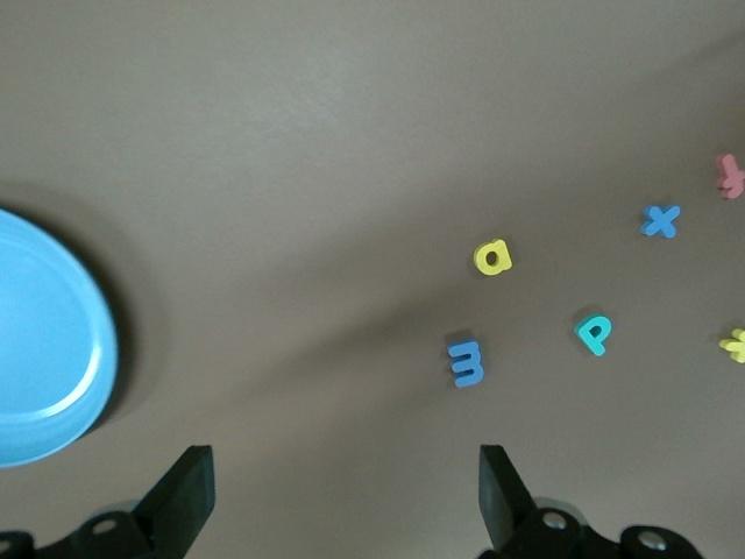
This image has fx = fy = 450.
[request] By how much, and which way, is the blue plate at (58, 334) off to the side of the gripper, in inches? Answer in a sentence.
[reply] My estimate is 8.8 in to the left.
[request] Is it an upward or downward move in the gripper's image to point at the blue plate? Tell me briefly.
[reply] Needs to go up.
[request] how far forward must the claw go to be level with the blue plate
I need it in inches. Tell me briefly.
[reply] Still 6.5 in.
